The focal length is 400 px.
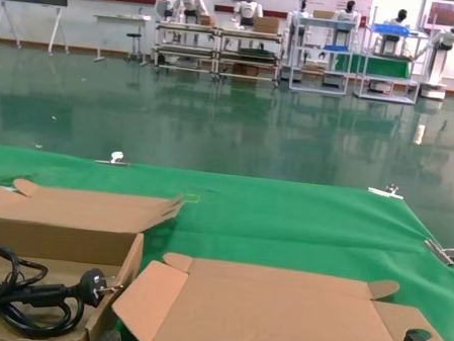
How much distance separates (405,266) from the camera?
0.584 metres

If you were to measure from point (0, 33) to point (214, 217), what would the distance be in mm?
7418

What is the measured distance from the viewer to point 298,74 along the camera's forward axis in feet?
20.827

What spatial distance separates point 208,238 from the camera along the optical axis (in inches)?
24.37

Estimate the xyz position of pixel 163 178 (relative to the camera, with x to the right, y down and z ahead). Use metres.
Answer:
(-0.133, 0.017, 0.835)

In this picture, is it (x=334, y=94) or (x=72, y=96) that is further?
(x=334, y=94)

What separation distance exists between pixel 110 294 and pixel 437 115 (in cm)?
639.0

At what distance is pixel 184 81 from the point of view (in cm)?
620.5

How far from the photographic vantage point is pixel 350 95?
21.193 feet

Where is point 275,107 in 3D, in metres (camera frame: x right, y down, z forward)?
(0.655, -0.843, 5.329)

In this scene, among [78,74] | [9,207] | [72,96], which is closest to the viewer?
[9,207]

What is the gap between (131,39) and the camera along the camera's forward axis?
6655mm

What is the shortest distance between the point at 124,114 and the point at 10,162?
12.310 ft

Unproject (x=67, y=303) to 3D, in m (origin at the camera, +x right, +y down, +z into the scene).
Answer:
(-0.178, 0.149, 0.445)

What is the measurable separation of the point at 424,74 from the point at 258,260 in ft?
21.643

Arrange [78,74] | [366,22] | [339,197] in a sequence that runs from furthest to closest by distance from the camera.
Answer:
1. [366,22]
2. [78,74]
3. [339,197]

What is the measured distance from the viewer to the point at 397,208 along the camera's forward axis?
77.5 cm

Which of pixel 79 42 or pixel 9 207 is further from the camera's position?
pixel 79 42

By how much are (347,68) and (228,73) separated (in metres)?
1.881

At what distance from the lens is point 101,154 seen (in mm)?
3341

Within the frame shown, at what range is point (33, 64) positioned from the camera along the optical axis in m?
6.097

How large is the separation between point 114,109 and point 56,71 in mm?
1872
